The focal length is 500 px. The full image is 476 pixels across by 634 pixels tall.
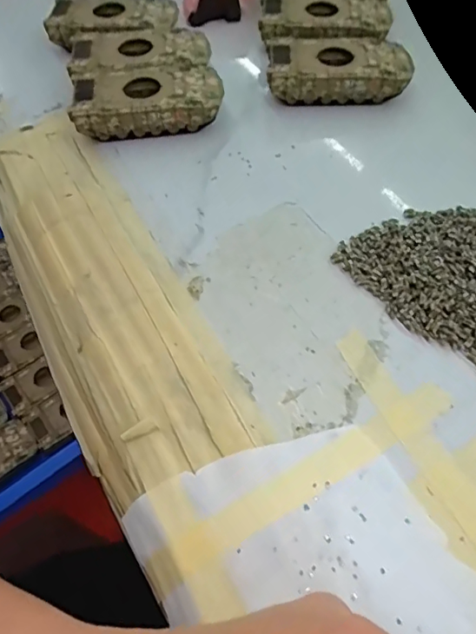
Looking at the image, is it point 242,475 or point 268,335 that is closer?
point 242,475

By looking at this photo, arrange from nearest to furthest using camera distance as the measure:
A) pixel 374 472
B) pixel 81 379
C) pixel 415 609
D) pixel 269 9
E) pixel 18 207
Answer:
pixel 415 609 < pixel 374 472 < pixel 81 379 < pixel 18 207 < pixel 269 9

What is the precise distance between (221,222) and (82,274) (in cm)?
8.5

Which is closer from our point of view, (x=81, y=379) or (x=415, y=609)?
(x=415, y=609)

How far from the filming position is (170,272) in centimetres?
27.0

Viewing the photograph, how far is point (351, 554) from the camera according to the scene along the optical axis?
0.193 metres

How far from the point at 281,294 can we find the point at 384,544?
126 millimetres

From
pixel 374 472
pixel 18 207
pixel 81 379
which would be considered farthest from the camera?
pixel 18 207

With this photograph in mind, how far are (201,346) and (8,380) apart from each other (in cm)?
39.0

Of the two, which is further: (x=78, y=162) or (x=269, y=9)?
(x=269, y=9)

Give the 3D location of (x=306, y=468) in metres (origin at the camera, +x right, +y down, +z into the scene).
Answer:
(0.029, 0.064, 0.211)

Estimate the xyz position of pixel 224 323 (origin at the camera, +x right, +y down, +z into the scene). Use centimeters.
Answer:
(-0.7, 0.3, 25.3)

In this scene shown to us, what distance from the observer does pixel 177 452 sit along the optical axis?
0.213 metres

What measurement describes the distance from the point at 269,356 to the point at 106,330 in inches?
3.20

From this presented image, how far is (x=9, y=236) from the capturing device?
0.995 feet

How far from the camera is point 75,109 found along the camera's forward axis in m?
0.313

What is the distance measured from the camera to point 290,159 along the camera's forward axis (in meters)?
0.322

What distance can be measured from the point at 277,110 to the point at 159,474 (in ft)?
0.847

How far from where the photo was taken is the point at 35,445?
0.506 m

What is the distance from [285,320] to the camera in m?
0.252

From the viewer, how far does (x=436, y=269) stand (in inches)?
10.04

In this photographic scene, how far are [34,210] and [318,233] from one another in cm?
16.7

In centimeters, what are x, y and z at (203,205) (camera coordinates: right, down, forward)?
(-2.1, -6.7, 30.1)
